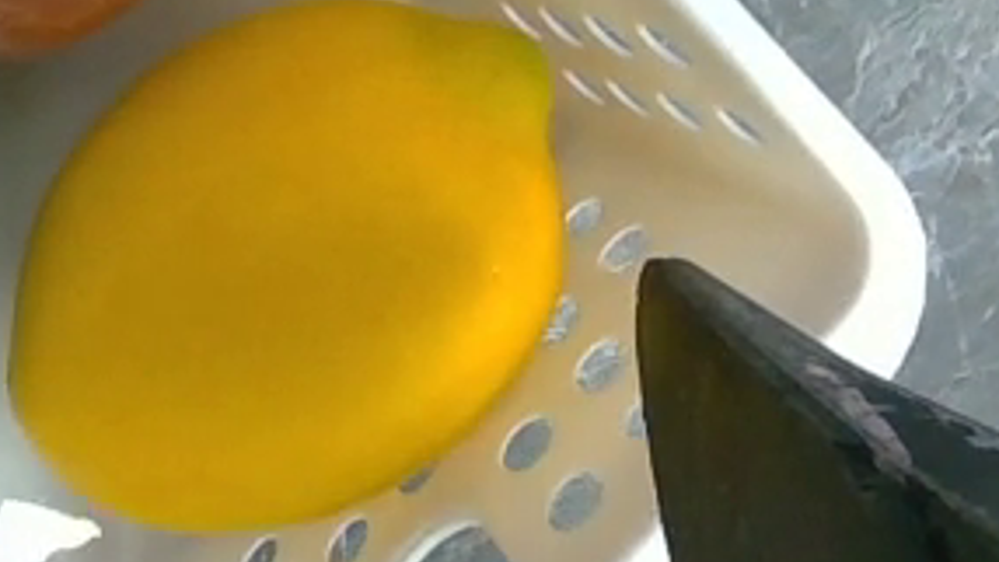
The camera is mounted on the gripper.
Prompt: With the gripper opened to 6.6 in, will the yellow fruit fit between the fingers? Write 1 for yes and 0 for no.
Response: 1

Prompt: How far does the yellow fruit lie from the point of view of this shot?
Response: about 6.5 in

